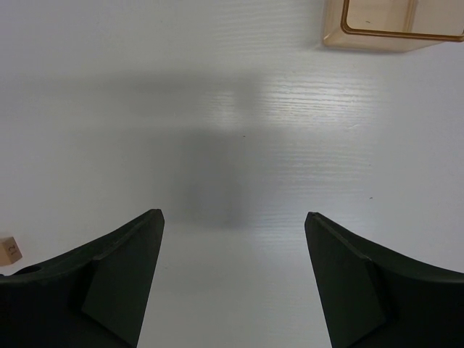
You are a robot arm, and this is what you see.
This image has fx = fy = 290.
Q: my fingertips and the wood block: how far apart (cm)? Answer in JSON.
A: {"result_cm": 27.0}
